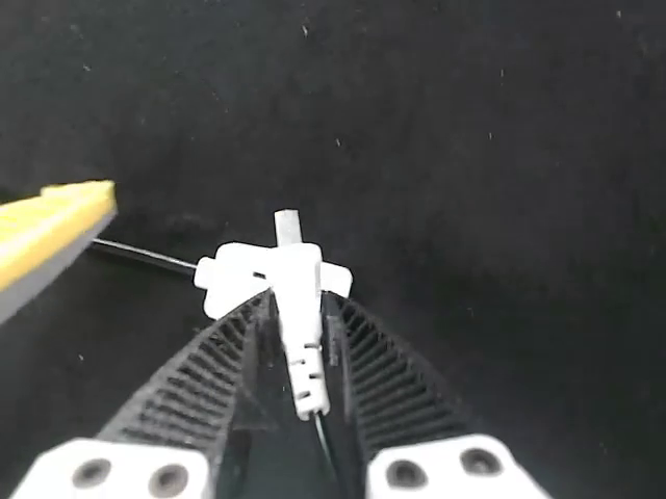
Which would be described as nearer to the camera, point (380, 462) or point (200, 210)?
point (380, 462)

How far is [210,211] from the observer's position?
0.185m

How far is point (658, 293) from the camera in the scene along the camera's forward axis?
0.179 meters

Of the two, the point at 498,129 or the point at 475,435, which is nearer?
the point at 475,435

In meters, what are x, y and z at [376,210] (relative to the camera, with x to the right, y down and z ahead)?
(0.019, -0.012, 0.183)

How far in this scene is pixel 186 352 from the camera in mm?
101

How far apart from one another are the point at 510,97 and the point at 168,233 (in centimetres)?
14.2

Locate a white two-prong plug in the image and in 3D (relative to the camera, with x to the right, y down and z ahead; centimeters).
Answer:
(279, 268), at (-1.2, 0.7, 12.1)

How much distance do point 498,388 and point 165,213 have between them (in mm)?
144

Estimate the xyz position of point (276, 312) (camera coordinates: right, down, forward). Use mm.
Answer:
(-13, 18, 122)

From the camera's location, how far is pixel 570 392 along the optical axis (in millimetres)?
179

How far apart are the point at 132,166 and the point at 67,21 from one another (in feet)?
0.208

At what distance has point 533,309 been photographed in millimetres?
180

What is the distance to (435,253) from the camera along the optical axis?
0.182 m

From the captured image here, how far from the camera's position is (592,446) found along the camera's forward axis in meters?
0.178

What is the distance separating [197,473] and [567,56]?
0.620 ft

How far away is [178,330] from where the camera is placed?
18.4 centimetres
